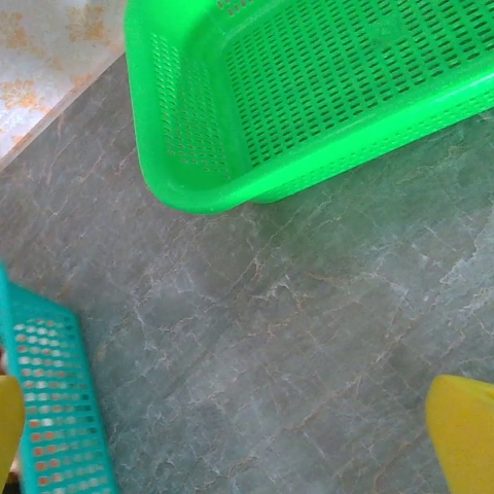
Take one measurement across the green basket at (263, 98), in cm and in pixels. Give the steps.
Actual size ≈ 25.0 cm
Opposite edges: (134, 106), (492, 106)
Apparent size = 492 − 134 = 358 px
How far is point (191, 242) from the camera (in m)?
0.381
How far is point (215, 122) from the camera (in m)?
0.371
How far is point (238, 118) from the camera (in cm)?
37.6
